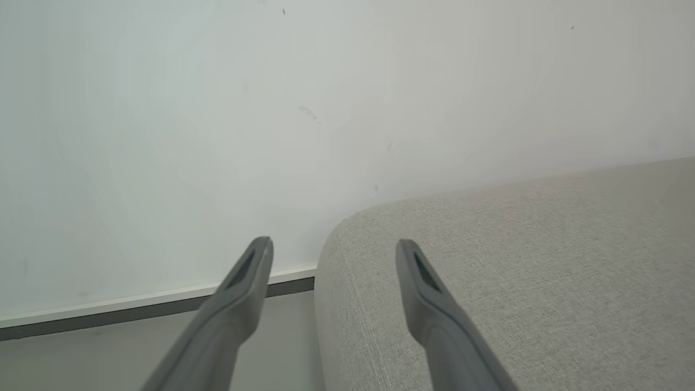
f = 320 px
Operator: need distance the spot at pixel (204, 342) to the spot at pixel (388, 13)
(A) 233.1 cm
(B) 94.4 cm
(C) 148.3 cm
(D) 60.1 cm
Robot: D
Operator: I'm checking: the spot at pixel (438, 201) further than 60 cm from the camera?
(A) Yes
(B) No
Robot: B
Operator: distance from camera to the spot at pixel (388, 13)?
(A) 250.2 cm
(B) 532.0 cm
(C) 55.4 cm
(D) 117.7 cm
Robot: C
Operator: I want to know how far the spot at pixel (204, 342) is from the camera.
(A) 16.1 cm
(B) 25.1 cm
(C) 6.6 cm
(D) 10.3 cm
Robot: C
